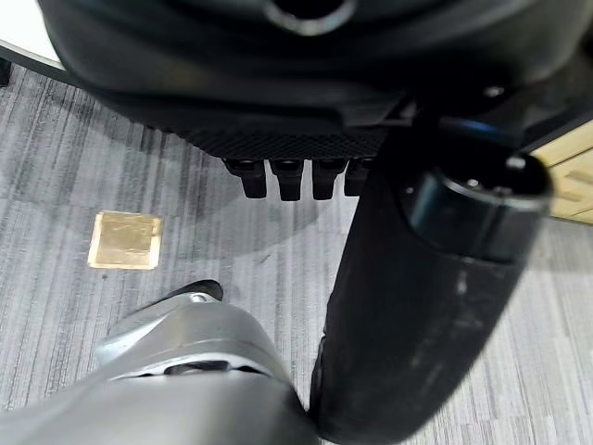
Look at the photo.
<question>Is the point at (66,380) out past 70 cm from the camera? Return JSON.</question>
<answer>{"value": false}</answer>
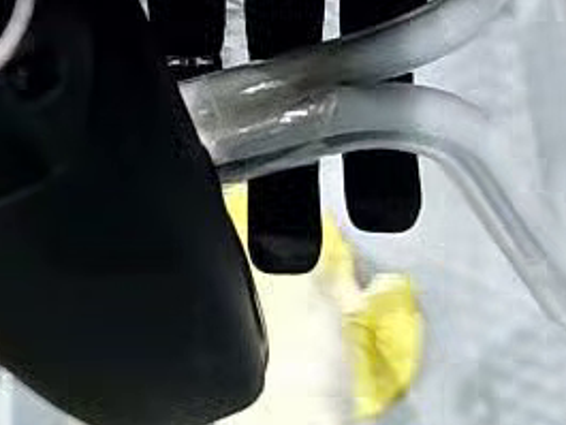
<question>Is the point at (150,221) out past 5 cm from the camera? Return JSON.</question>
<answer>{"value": true}</answer>
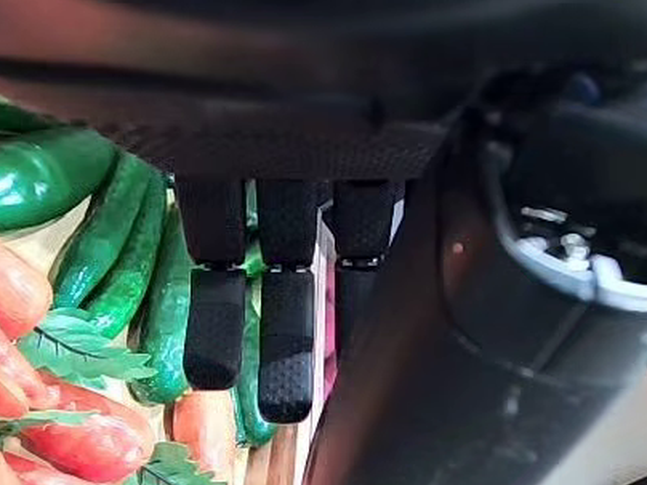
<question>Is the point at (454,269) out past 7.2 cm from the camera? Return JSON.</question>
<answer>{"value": false}</answer>
